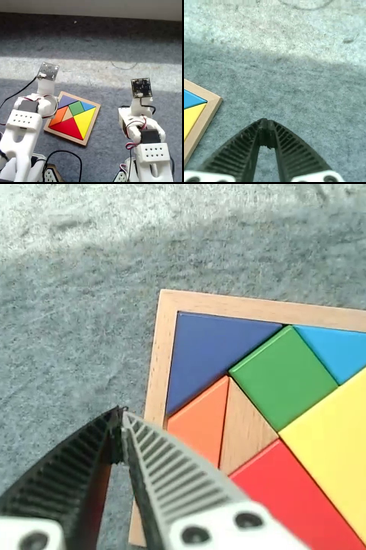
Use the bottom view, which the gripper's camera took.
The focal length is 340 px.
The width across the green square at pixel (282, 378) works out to 0.034 meters.
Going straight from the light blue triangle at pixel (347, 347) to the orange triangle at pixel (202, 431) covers 0.074 meters.
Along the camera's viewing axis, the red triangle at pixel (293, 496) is 0.155 meters out.
